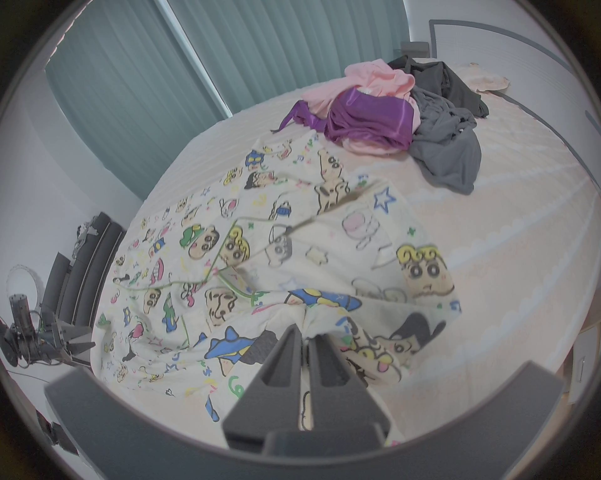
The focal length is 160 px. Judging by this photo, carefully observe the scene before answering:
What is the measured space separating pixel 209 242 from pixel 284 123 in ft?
1.23

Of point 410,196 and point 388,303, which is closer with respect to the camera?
point 388,303

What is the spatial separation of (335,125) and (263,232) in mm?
222

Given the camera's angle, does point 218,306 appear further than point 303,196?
No

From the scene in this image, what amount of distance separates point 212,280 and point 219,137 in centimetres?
71.1

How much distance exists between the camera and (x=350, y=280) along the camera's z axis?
12.3 centimetres

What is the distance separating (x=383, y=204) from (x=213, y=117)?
1683 mm

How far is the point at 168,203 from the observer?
0.38m

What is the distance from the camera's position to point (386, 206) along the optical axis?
13.9cm

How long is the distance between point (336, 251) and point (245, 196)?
0.542 ft

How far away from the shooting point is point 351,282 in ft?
0.40

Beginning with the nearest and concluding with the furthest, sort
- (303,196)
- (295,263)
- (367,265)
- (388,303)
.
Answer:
(388,303)
(367,265)
(295,263)
(303,196)

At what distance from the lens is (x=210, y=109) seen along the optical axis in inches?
41.61

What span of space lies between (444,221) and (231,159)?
45.7cm

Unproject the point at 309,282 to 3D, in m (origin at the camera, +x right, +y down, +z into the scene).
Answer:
(0.008, 0.035, 0.132)

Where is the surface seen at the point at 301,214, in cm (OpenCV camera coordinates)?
(0.1, -2.8, 17.4)

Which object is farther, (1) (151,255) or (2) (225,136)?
(2) (225,136)

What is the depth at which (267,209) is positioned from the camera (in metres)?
0.20

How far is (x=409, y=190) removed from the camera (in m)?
0.16

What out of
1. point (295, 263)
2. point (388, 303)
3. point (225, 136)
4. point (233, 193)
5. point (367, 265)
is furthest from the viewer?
point (225, 136)

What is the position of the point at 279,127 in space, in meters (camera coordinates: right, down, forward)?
(-0.061, -0.325, 0.407)

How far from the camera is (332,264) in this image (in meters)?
0.14

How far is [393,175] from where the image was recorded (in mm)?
183
